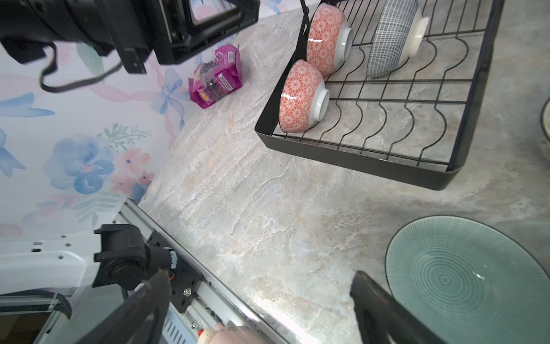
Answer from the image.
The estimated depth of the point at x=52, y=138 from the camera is 0.454 metres.
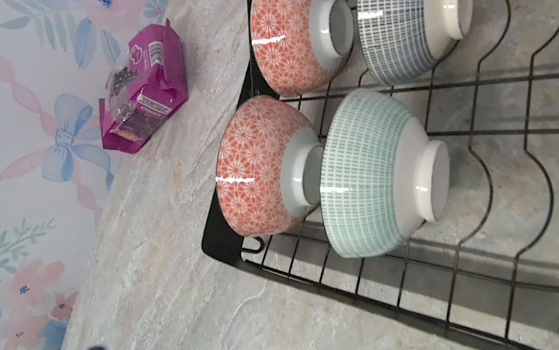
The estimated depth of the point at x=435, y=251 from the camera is 0.303 metres.
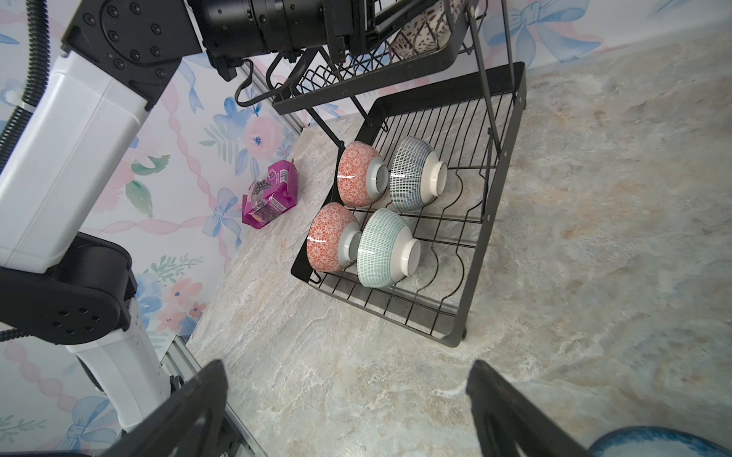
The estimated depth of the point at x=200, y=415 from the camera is 0.073 metres.
